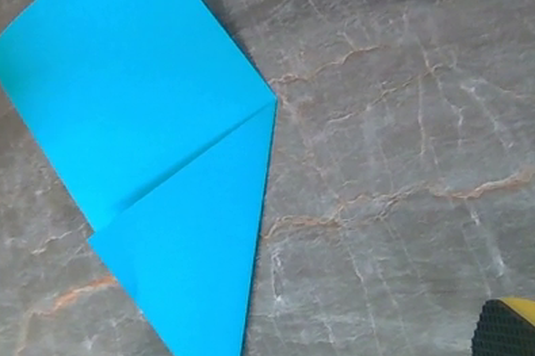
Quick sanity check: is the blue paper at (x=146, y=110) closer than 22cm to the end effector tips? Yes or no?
yes
